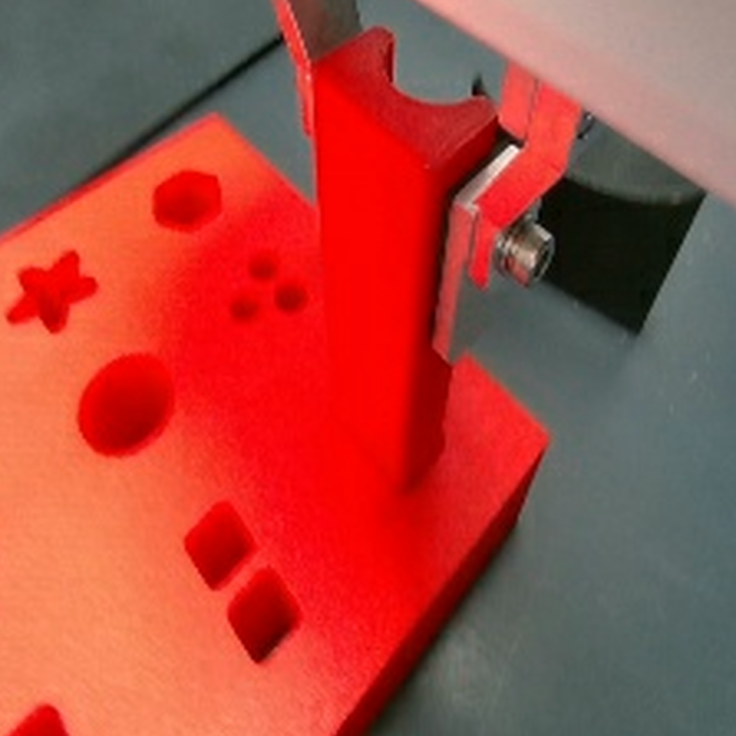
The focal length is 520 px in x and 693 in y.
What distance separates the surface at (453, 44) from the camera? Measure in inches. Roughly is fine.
18
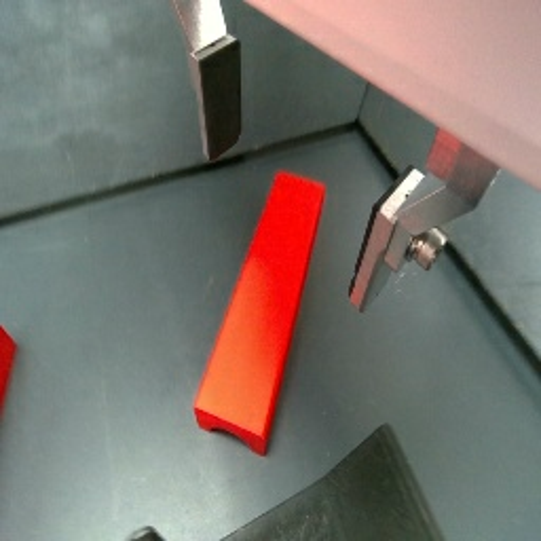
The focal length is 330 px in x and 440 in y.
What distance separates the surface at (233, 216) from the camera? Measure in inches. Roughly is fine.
10
